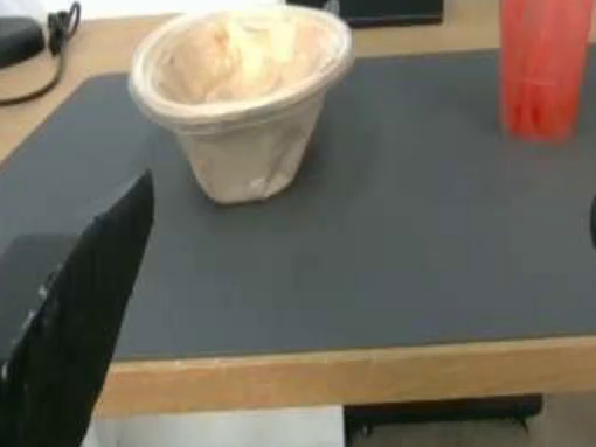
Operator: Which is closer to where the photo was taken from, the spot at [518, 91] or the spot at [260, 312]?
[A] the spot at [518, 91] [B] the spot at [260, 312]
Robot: [B]
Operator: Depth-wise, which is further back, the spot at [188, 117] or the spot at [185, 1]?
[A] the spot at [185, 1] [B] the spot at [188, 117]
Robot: [A]
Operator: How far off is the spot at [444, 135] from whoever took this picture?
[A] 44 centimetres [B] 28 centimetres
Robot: [A]
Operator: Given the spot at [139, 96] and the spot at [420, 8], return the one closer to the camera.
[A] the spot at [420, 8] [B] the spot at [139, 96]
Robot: [B]
